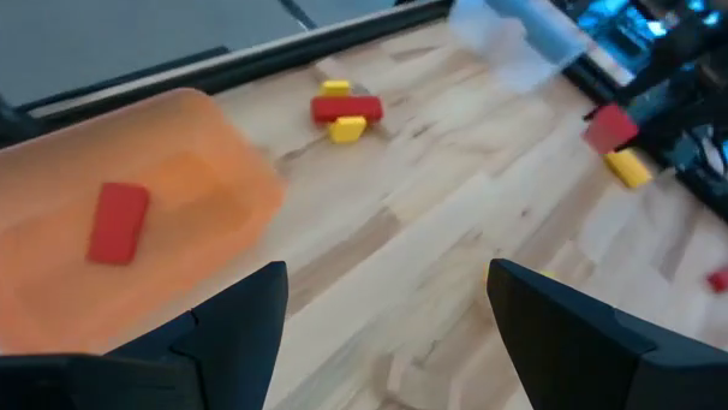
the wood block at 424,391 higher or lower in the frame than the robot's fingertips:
lower
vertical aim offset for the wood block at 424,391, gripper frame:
195 millimeters down
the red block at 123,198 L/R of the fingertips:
left
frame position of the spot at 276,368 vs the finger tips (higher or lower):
lower
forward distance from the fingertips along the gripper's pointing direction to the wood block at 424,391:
155 millimeters
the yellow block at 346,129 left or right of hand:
left
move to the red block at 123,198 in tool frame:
186 millimeters left, then 37 millimeters down, then 183 millimeters forward
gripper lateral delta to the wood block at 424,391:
49 millimeters right
